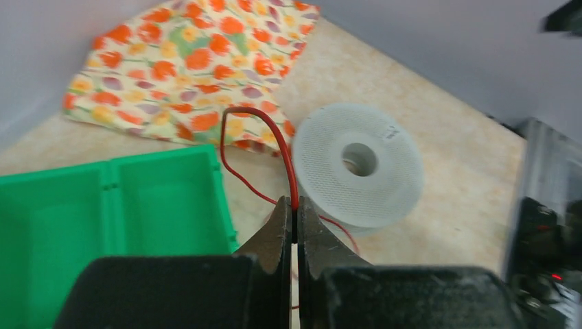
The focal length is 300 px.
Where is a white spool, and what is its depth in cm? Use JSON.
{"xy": [356, 155], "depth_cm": 45.5}
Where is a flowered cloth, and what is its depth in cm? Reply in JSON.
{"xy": [197, 58], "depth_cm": 47.6}
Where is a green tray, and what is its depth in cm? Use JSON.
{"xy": [138, 205], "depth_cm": 39.4}
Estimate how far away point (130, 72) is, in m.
0.458
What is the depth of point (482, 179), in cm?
54.5
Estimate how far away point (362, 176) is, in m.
0.417
